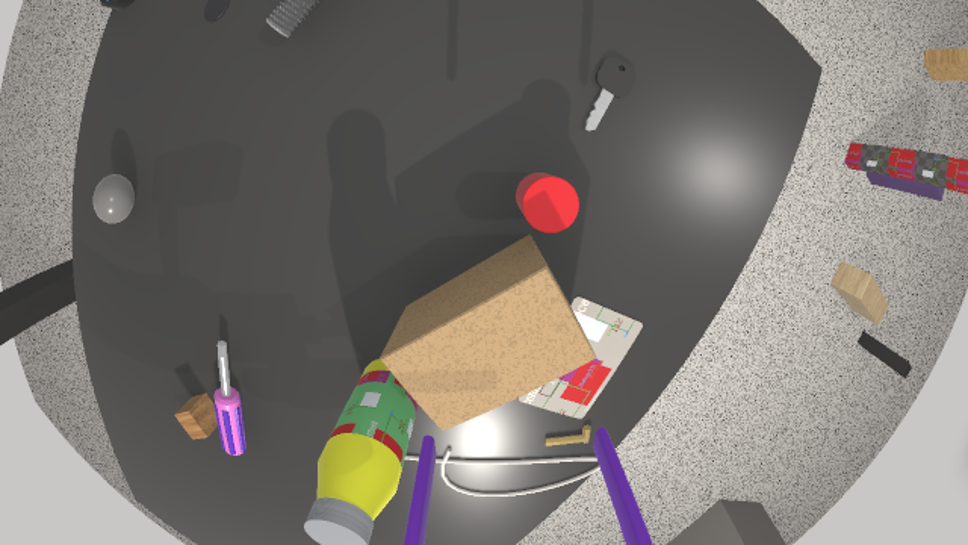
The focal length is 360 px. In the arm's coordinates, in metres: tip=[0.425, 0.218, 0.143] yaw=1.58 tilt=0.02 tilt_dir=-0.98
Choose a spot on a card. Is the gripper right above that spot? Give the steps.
Card: pixel (595, 376)
Spot straight below the gripper: (510, 375)
Offset right in the image: about 0.064 m
Offset up in the image: about -0.048 m
Image right, in the arm's axes = (cos(yaw), sin(yaw)) = (cos(1.58), sin(1.58)) = (-0.009, 1.000)
Image up, in the arm's axes = (-sin(yaw), cos(yaw)) = (-1.000, -0.009)
Move = offset right * image right + offset up * image up = 0.064 * (-0.009, 1.000) + (-0.048) * (-1.000, -0.009) = (0.047, 0.064) m
Target = tip + move = (0.425, 0.218) + (0.047, 0.064) = (0.472, 0.282) m
Distance to move = sqrt(0.047^2 + 0.064^2) = 0.079 m
Lined up (within 0.02 m)? 0.079 >= 0.02, so no
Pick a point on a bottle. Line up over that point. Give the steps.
Bottle: pixel (362, 459)
Spot straight below the gripper: (510, 375)
Offset right in the image: about -0.069 m
Offset up in the image: about -0.033 m
Image right, in the arm's axes = (cos(yaw), sin(yaw)) = (cos(1.58), sin(1.58)) = (-0.009, 1.000)
Image up, in the arm's axes = (-sin(yaw), cos(yaw)) = (-1.000, -0.009)
Move = offset right * image right + offset up * image up = -0.069 * (-0.009, 1.000) + (-0.033) * (-1.000, -0.009) = (0.034, -0.069) m
Target = tip + move = (0.425, 0.218) + (0.034, -0.069) = (0.459, 0.149) m
Distance to move = sqrt(0.034^2 + (-0.069)^2) = 0.077 m
Lined up before the move (within 0.02 m)? 0.077 >= 0.02, so no
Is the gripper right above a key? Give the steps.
Key: pixel (610, 87)
Spot straight below the gripper: (510, 375)
Offset right in the image: about 0.060 m
Offset up in the image: about 0.136 m
Image right, in the arm's axes = (cos(yaw), sin(yaw)) = (cos(1.58), sin(1.58)) = (-0.009, 1.000)
Image up, in the arm's axes = (-sin(yaw), cos(yaw)) = (-1.000, -0.009)
Move = offset right * image right + offset up * image up = 0.060 * (-0.009, 1.000) + 0.136 * (-1.000, -0.009) = (-0.137, 0.059) m
Target = tip + move = (0.425, 0.218) + (-0.137, 0.059) = (0.288, 0.277) m
Distance to move = sqrt((-0.137)^2 + 0.059^2) = 0.149 m
Lined up (within 0.02 m)? 0.149 >= 0.02, so no
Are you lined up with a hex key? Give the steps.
Hex key: pixel (570, 439)
Spot straight below the gripper: (510, 375)
Offset right in the image: about 0.051 m
Offset up in the image: about -0.103 m
Image right, in the arm's axes = (cos(yaw), sin(yaw)) = (cos(1.58), sin(1.58)) = (-0.009, 1.000)
Image up, in the arm's axes = (-sin(yaw), cos(yaw)) = (-1.000, -0.009)
Move = offset right * image right + offset up * image up = 0.051 * (-0.009, 1.000) + (-0.103) * (-1.000, -0.009) = (0.103, 0.052) m
Target = tip + move = (0.425, 0.218) + (0.103, 0.052) = (0.528, 0.270) m
Distance to move = sqrt(0.103^2 + 0.052^2) = 0.115 m
Lined up (within 0.02 m)? 0.115 >= 0.02, so no
